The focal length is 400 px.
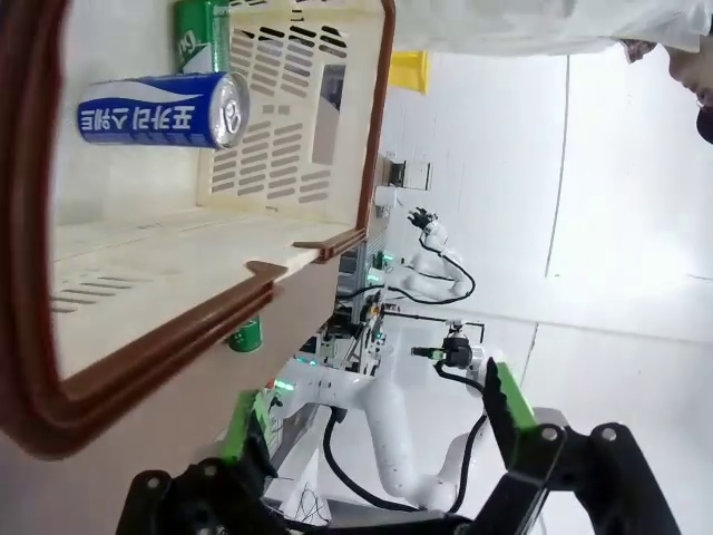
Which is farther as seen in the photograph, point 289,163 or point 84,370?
point 289,163

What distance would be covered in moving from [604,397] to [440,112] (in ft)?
12.107

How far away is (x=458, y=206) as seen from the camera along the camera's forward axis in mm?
3897

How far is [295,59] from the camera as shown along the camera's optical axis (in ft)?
1.275

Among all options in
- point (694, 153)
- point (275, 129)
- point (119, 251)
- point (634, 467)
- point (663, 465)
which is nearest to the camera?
point (634, 467)

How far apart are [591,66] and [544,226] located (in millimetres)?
1731

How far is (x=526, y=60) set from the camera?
3.300m

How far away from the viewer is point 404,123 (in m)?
3.798

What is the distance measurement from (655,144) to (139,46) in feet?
14.534

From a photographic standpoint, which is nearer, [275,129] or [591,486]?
[591,486]

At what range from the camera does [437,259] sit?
10.365ft

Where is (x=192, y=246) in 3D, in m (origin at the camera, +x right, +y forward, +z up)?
(-0.103, 0.239, 0.017)

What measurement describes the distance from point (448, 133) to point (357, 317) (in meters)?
2.076

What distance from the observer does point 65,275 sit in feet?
0.509

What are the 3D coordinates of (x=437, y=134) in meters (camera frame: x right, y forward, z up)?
(0.784, 3.743, 1.359)

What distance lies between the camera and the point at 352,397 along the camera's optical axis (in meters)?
1.100

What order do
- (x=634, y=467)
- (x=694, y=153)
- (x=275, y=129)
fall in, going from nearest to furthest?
1. (x=634, y=467)
2. (x=275, y=129)
3. (x=694, y=153)

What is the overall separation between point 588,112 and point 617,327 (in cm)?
229.1

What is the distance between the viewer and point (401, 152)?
3.893 metres

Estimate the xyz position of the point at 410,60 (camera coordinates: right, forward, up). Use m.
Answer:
(0.170, 1.157, 0.675)

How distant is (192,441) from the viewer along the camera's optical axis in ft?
1.674

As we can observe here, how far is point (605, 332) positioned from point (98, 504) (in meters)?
4.617
